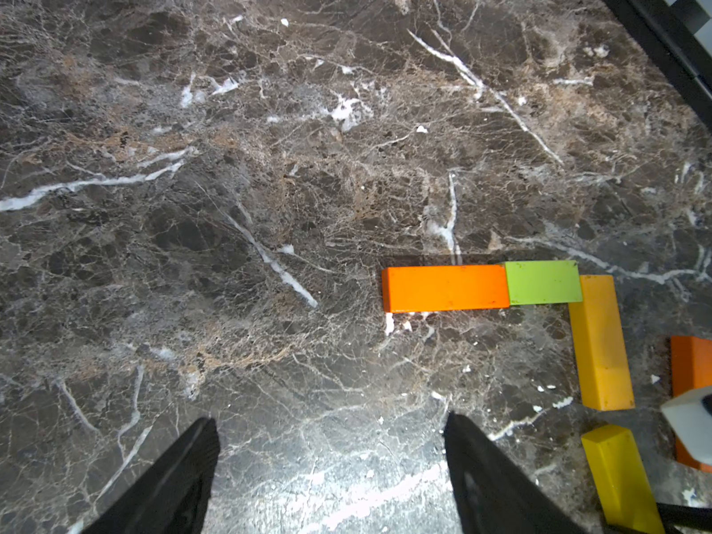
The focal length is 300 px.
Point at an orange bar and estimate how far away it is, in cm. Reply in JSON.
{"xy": [439, 288], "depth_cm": 20.7}
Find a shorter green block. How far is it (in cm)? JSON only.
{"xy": [543, 282], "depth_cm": 21.9}
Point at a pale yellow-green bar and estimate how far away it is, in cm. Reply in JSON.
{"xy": [629, 507], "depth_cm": 20.1}
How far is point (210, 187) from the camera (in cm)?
20.9
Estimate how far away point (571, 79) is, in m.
0.273
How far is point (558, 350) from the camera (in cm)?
22.8
